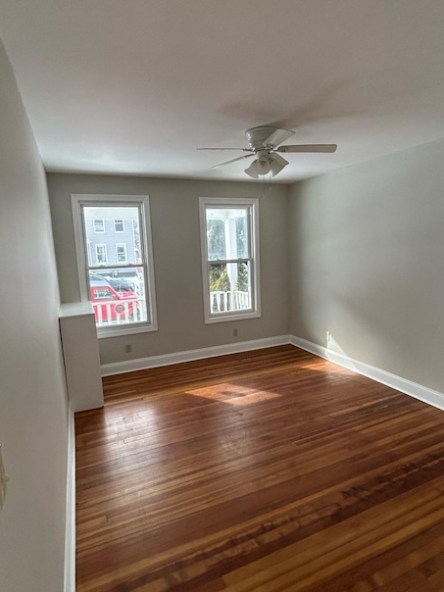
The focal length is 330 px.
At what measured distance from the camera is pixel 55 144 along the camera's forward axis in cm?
266

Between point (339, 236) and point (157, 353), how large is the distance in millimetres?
2791

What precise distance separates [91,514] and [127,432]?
34.4 inches

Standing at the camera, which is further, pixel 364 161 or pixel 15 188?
pixel 364 161

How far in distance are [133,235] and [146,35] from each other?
2959mm

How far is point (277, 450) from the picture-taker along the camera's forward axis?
255cm

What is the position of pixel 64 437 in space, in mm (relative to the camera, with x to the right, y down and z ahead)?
(-1058, 947, 2218)

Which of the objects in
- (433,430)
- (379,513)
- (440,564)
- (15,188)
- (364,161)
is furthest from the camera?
(364,161)

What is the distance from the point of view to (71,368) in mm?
3176

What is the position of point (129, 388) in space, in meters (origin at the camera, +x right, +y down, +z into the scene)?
(-1.05, 1.05, 3.76)

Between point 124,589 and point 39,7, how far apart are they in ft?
8.05

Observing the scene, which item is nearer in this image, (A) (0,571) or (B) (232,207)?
(A) (0,571)

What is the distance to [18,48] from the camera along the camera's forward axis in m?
1.39

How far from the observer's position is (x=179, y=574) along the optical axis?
1.62 m

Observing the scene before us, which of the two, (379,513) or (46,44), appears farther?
(379,513)

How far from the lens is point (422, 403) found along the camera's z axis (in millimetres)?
3191

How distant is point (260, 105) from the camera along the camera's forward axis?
6.75 ft

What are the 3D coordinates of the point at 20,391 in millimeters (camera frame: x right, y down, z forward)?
(-614, 289, 1004)

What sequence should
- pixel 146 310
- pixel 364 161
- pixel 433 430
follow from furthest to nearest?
pixel 146 310 → pixel 364 161 → pixel 433 430

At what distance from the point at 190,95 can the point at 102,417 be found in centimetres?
280

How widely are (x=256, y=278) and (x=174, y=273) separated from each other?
1243 mm

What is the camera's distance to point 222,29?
1.31 meters

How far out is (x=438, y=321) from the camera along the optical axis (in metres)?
3.01
